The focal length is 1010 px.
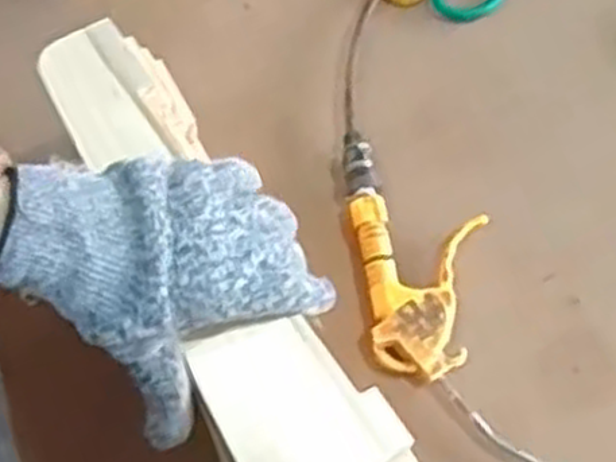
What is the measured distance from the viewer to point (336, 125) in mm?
758

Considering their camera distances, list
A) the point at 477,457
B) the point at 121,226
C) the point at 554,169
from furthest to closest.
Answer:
the point at 554,169, the point at 477,457, the point at 121,226

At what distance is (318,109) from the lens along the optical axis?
2.505ft

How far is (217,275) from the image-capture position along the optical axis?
0.487 m

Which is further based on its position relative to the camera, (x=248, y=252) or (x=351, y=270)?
(x=351, y=270)

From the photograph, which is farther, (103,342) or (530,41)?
(530,41)

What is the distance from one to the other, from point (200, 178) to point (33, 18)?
1.147 feet

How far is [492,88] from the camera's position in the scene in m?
0.780

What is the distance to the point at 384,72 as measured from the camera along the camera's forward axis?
78.5cm

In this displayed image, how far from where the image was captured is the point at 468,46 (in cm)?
80.4

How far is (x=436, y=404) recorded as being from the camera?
0.658 meters

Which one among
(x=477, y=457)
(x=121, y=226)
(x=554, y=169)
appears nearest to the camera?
(x=121, y=226)

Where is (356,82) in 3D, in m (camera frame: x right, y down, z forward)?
(0.037, -0.114, 0.777)

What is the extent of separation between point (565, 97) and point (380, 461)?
390 millimetres

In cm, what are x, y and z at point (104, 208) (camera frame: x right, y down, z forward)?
(-9.1, -1.0, 46.2)

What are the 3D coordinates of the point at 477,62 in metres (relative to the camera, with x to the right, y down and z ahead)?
(0.135, -0.134, 0.796)

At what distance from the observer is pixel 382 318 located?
67.2 centimetres

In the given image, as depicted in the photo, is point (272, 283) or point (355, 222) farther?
point (355, 222)

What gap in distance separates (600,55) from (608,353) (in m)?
0.257

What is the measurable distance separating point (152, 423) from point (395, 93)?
368 mm

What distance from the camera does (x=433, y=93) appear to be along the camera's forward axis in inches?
30.66

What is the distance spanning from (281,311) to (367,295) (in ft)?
0.584

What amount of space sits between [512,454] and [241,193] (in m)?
0.265
